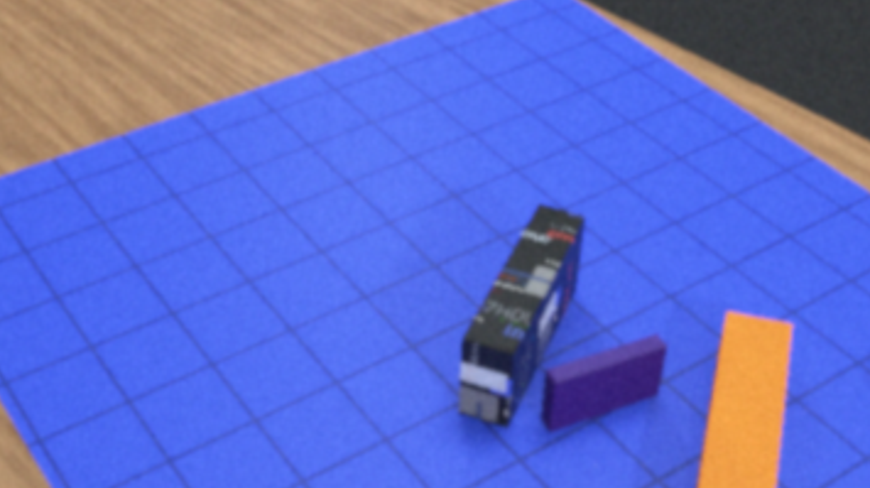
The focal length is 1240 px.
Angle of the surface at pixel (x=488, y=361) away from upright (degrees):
1°
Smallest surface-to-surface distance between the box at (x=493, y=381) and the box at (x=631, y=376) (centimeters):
1.0 cm
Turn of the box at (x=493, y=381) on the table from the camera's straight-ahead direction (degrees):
22°
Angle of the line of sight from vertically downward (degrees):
50°
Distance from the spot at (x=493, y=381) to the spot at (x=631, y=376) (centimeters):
5.8 cm
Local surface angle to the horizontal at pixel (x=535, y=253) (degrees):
0°
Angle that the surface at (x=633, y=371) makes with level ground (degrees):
89°
